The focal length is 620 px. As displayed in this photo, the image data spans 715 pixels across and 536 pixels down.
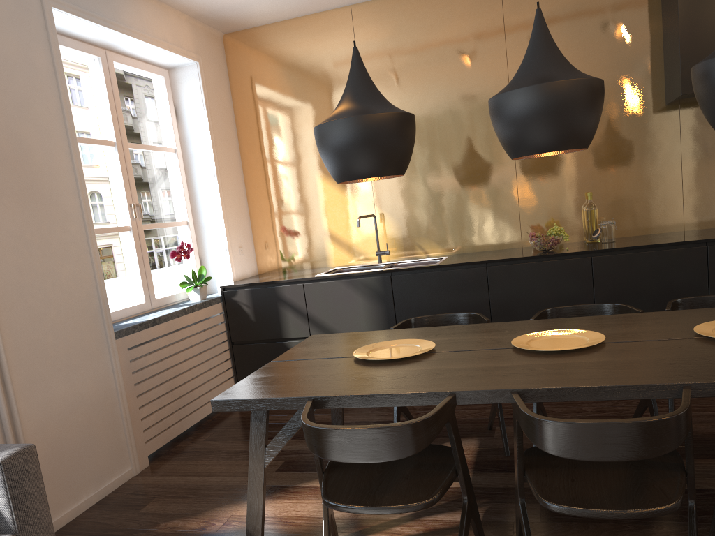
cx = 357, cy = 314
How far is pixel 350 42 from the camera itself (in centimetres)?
459

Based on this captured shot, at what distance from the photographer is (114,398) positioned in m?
3.35

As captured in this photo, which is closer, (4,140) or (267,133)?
(4,140)

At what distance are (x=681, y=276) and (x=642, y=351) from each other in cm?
174

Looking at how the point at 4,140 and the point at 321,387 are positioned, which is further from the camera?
the point at 4,140

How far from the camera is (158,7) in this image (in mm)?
4030

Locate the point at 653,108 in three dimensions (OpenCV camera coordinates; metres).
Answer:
(1.98, -1.38, 4.13)

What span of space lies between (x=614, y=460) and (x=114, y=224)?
48.9m

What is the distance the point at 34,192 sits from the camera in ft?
9.58

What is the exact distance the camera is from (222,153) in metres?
4.71

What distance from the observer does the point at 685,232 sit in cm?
409

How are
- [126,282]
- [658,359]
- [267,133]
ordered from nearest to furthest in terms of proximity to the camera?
[658,359] < [267,133] < [126,282]

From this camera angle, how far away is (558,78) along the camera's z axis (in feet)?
6.90

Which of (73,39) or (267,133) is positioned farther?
(267,133)

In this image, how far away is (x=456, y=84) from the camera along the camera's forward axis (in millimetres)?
4437

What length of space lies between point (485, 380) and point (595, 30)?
3.17 metres

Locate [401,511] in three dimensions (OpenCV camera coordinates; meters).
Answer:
(0.13, 0.60, 1.89)

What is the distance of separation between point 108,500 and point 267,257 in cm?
246

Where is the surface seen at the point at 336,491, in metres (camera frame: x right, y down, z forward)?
(-0.07, 0.59, 2.04)

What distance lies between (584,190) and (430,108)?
4.11 feet

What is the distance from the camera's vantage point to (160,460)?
11.9 feet

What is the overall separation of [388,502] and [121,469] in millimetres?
2008

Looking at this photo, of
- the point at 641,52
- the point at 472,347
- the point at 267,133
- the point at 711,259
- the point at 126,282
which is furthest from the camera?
the point at 126,282
